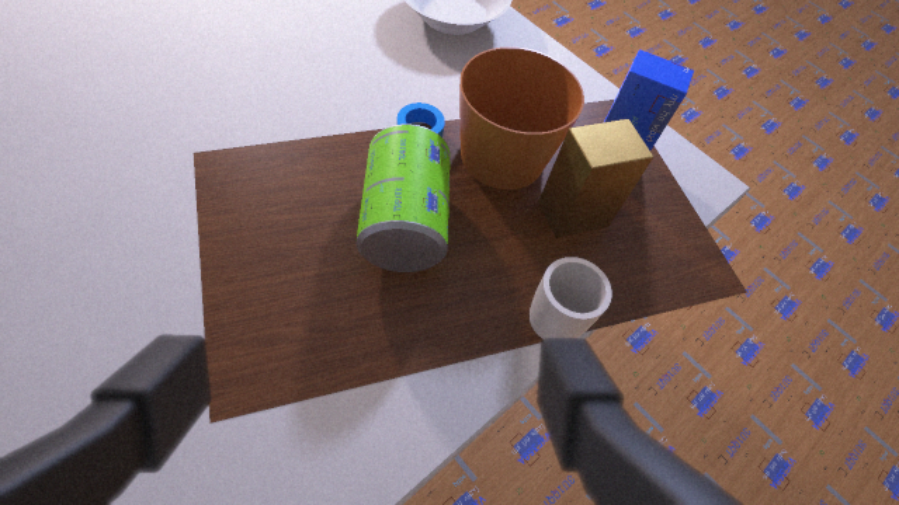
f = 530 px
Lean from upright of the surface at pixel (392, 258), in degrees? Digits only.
0
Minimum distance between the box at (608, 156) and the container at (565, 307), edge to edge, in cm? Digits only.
5.6
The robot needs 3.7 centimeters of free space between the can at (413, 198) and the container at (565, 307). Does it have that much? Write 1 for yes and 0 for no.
1
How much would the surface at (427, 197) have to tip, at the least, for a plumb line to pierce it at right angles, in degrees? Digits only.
28
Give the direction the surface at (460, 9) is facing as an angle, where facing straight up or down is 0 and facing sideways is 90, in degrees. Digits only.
0
